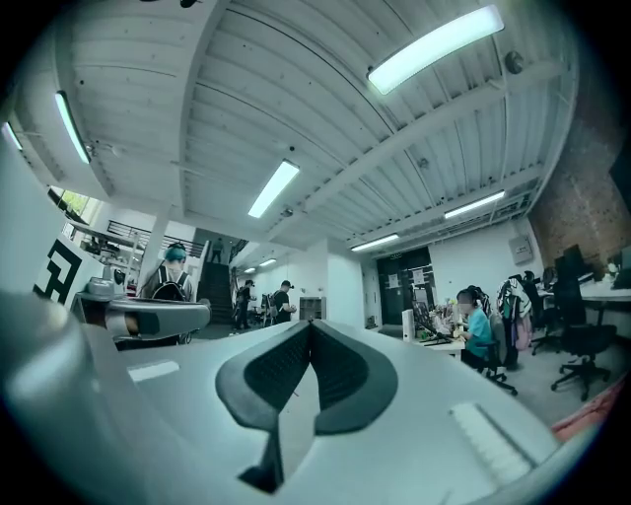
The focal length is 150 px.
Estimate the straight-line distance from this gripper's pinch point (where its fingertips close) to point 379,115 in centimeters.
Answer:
190.6

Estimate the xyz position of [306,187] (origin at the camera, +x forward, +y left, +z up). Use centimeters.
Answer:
(227.2, 9.9, 93.8)

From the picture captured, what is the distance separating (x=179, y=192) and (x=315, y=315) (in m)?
3.55

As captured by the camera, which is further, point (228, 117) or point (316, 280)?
point (316, 280)

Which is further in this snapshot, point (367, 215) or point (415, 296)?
point (367, 215)

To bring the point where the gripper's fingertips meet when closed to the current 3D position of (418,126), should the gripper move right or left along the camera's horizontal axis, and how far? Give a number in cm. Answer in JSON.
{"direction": "right", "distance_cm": 112.4}

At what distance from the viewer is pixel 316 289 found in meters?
3.47

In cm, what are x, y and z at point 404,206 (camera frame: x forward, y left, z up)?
(263.4, -181.9, 80.3)

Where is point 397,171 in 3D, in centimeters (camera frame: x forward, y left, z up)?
(186.0, -123.3, 110.1)

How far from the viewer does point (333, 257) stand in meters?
3.67

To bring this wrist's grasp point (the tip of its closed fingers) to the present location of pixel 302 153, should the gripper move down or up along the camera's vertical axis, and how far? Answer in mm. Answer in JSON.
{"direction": "up", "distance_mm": 1223}

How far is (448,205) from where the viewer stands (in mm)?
2310

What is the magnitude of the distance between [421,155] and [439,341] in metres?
2.17

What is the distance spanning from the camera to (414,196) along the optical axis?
233.6 centimetres

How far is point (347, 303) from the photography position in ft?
11.52

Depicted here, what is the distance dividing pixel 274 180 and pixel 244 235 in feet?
7.18

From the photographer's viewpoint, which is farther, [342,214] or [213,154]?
[342,214]

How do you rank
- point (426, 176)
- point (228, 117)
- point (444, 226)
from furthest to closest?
1. point (444, 226)
2. point (426, 176)
3. point (228, 117)

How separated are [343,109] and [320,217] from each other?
2.03m

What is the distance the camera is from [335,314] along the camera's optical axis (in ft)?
10.48

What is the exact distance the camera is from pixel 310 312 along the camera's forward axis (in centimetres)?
332.6

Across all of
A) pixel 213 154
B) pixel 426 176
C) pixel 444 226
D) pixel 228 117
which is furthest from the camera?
pixel 444 226

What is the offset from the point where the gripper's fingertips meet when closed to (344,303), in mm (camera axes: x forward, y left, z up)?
(3348, -783, -1300)

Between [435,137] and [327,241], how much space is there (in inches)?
115.21

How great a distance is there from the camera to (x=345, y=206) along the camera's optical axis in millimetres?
2733

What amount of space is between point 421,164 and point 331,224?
6.658 ft

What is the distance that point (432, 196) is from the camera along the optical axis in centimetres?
227.2
